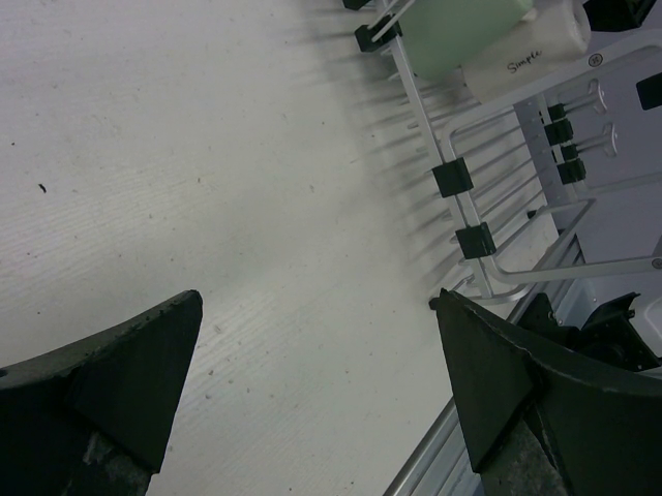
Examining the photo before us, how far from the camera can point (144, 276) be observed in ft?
0.835

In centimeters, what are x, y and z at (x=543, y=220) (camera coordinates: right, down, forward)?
(34.0, -5.1, 66.1)

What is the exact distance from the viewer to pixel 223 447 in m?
0.272

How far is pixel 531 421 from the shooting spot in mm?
80

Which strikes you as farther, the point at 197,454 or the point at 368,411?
the point at 368,411

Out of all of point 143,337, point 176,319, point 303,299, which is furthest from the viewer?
point 303,299

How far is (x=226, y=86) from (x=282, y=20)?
0.324ft

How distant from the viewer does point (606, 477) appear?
0.203ft

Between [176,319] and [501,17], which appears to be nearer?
[176,319]

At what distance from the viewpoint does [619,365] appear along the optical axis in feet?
1.395

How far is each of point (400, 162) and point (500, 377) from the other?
0.368 meters

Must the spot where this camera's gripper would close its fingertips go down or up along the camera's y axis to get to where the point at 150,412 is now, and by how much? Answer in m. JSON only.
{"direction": "down", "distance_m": 0.020}

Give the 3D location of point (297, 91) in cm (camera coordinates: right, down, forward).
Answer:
(-3.6, -14.2, 35.7)

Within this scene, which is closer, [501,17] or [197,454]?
[197,454]

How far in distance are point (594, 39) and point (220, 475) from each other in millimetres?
743

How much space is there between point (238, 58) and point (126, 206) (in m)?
0.154

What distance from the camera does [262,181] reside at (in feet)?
1.056

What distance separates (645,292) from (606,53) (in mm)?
299

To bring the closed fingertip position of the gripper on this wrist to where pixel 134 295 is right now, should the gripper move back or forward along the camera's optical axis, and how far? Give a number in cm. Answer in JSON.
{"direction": "forward", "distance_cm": 10.1}

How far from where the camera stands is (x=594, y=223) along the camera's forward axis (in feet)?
2.254

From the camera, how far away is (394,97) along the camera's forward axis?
0.447 meters

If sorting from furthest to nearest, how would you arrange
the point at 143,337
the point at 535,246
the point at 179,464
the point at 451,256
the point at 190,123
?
the point at 535,246 → the point at 451,256 → the point at 190,123 → the point at 179,464 → the point at 143,337

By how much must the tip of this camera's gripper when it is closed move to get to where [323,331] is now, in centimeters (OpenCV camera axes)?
(-0.4, 4.3, 19.2)

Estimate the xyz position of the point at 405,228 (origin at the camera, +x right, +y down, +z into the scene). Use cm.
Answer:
(7.3, -2.4, 43.0)

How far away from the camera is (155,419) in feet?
0.367

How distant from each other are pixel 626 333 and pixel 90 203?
19.89 inches

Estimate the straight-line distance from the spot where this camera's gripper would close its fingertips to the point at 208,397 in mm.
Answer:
163
